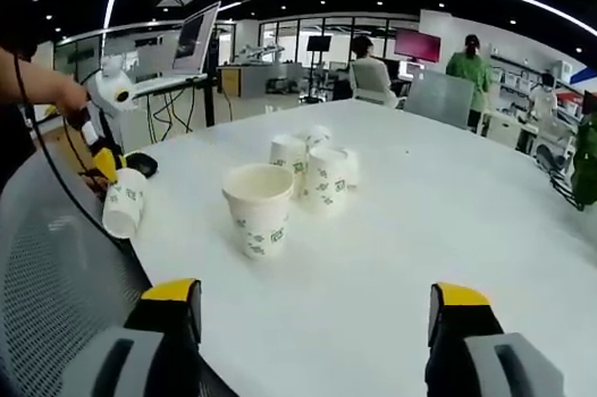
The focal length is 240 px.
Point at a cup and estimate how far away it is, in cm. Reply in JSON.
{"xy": [258, 191], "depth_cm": 25.7}
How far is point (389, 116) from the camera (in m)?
1.006
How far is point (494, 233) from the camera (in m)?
0.310
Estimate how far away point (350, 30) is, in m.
4.924
